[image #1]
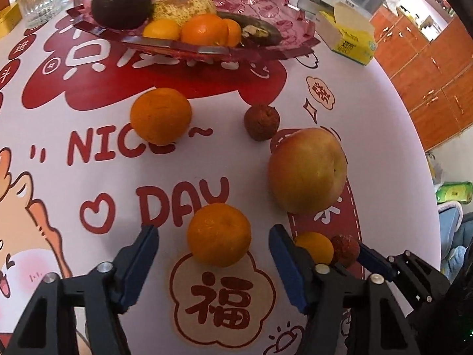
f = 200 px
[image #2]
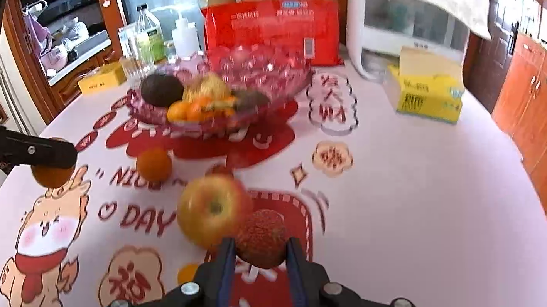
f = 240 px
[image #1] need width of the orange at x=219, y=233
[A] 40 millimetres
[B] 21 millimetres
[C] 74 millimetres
A
